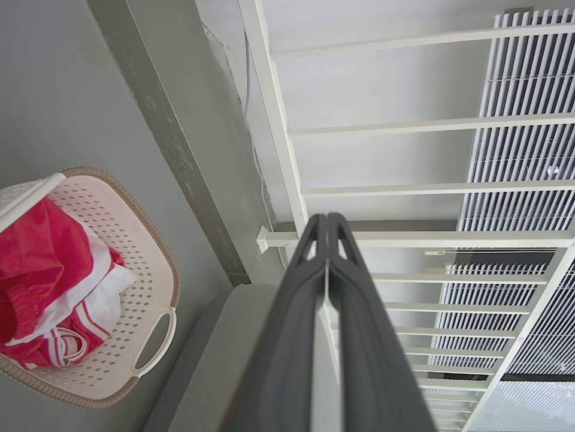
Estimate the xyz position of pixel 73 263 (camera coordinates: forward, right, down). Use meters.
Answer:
(0.414, -0.286, 0.063)

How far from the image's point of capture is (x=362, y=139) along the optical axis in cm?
99.2

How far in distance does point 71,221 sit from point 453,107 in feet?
3.20

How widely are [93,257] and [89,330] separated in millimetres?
120

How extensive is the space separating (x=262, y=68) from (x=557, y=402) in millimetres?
2142

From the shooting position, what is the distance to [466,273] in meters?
0.98

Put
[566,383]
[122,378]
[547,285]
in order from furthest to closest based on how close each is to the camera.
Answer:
[566,383] > [547,285] > [122,378]

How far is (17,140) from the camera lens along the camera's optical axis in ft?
1.38

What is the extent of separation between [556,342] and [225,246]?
1.48m

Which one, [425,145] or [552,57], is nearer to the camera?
[552,57]

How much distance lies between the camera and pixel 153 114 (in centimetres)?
63.7

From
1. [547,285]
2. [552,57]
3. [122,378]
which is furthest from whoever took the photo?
[547,285]

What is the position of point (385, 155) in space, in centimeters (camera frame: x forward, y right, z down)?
(101.1, 35.0, -21.7)

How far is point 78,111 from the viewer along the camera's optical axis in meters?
0.51

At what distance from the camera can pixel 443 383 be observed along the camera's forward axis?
1.29m

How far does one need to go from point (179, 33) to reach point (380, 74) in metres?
0.55

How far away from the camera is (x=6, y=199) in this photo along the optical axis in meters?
0.31

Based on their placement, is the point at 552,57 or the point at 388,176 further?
the point at 388,176

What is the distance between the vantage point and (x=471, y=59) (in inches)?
29.42

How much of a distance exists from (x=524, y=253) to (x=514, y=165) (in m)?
0.42

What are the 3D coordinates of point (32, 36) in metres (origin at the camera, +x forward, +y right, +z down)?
(0.434, -0.375, -0.264)

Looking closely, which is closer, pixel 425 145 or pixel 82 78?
pixel 82 78

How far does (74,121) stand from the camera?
501 millimetres
